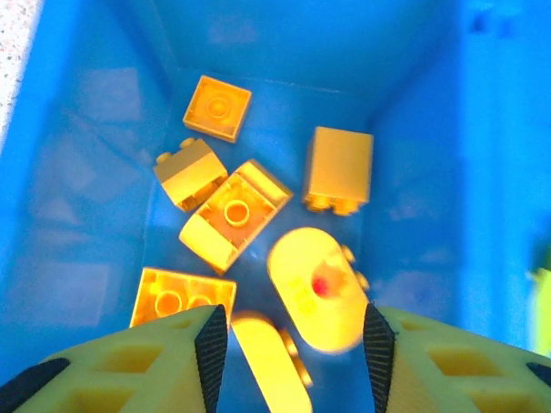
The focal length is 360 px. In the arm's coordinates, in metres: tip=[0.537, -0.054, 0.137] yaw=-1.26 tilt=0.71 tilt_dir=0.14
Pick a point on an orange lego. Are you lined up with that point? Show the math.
Orange lego: pixel (219, 104)
Going straight down, the gripper lands at: (268, 297)
Error right in the image ≈ -0.032 m
Error up in the image ≈ 0.112 m
Image right, in the arm's axes = (cos(yaw), sin(yaw)) = (cos(-1.26), sin(-1.26)) = (0.306, -0.952)
Image up, in the arm's axes = (-sin(yaw), cos(yaw)) = (0.952, 0.306)
Move = error right × image right + error up × image up = -0.032 × (0.306, -0.952) + 0.112 × (0.952, 0.306) = (0.097, 0.065) m
Goal = tip + move = (0.537, -0.054) + (0.097, 0.065) = (0.634, 0.011) m
Distance to move = √(0.097² + 0.065²) = 0.117 m
Lined up (within 0.02 m)? 0.117 ≥ 0.02, so no
